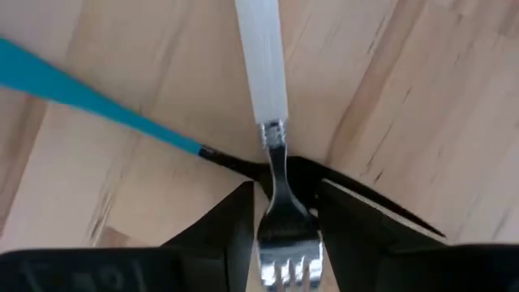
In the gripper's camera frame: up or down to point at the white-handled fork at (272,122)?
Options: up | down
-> up
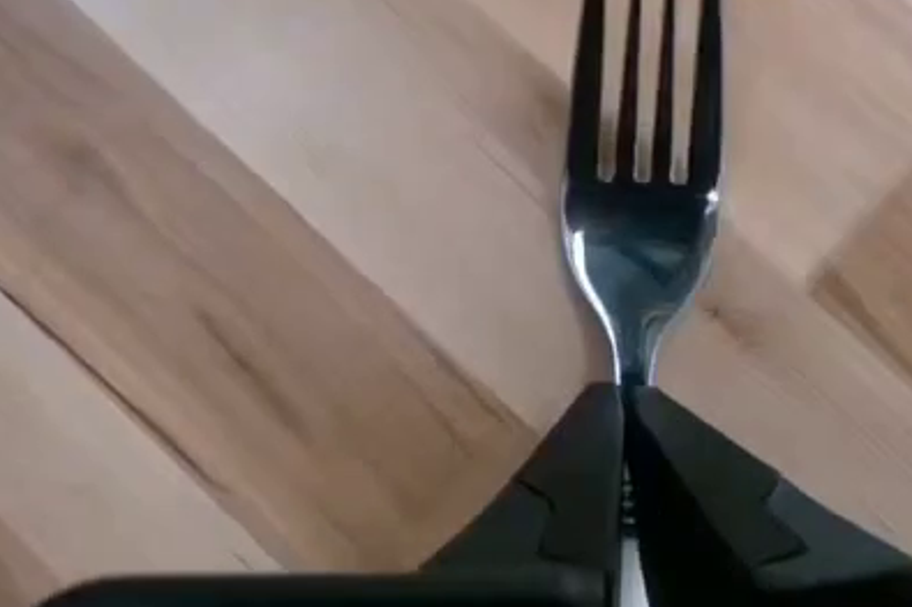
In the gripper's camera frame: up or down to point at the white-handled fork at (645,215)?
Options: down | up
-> up
